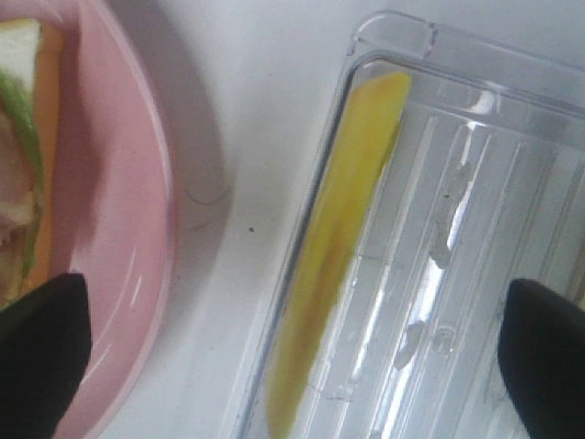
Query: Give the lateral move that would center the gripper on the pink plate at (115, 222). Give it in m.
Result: For the fingers to line up with the pink plate at (115, 222), the hand should shift 0.062 m left.
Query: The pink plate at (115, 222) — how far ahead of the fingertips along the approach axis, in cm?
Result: In the pointing direction, the distance still to close between the jaws and the pink plate at (115, 222) is 7.1 cm.
